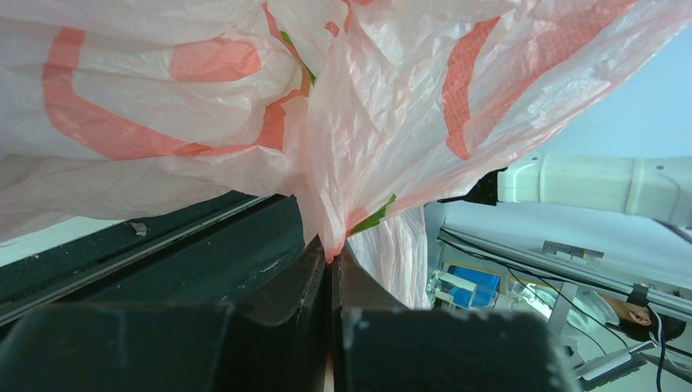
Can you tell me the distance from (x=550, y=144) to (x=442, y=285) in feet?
1.447

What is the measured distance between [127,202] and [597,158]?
0.467 metres

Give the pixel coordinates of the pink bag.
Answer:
(205,122)

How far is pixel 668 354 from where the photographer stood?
63.1 centimetres

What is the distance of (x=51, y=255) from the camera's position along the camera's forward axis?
18.9 centimetres

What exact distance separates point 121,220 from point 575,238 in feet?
2.802

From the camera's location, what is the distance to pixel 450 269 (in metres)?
0.986

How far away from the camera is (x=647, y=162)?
372 millimetres

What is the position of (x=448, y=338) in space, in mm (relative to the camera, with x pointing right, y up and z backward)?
(9, -12, -31)

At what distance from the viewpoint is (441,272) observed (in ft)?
3.096

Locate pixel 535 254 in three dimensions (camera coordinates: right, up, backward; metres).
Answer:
(0.441, -0.124, -0.807)

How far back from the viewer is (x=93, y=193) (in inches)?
7.39

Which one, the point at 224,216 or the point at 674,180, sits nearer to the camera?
the point at 224,216

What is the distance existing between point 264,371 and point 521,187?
459 mm

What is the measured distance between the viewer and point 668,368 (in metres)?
0.612

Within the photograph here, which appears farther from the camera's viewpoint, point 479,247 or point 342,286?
point 479,247

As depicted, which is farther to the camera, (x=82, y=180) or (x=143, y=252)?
(x=143, y=252)

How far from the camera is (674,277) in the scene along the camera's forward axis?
27.31 inches
